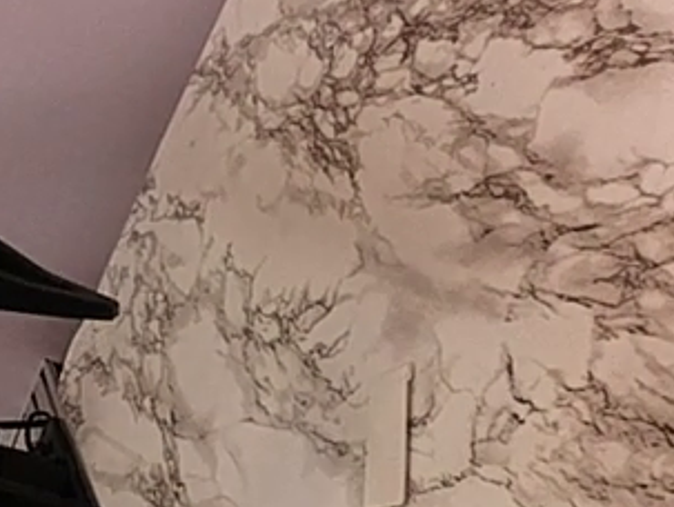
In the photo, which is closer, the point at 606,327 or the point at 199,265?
the point at 606,327

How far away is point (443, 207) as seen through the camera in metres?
0.35

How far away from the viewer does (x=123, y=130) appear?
752 mm

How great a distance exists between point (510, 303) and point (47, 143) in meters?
0.57

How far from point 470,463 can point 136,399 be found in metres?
0.34

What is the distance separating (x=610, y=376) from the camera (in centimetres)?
24.7

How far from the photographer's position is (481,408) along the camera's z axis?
0.29 meters

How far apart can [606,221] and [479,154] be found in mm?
85

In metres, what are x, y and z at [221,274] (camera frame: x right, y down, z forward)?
(-0.078, 0.014, 0.512)

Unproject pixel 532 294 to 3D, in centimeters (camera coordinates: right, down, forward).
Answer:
(7.5, 1.5, 28.9)

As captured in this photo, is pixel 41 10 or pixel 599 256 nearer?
pixel 599 256

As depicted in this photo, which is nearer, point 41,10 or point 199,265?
point 199,265

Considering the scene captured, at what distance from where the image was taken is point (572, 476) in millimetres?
244

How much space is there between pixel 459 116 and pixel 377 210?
0.215ft

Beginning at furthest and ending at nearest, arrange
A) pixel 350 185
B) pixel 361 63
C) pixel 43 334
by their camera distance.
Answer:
1. pixel 43 334
2. pixel 361 63
3. pixel 350 185

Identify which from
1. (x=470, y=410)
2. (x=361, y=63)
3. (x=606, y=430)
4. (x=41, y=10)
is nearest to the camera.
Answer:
(x=606, y=430)

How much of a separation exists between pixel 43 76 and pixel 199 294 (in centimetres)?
33.1

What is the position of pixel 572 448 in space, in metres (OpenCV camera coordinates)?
(0.082, 0.064, 0.248)

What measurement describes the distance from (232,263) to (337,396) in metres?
0.17

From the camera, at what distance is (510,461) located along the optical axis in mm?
267

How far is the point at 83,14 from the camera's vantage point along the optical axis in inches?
28.09

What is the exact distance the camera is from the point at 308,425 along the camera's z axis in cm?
37.2

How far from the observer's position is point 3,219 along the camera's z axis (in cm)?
71.8
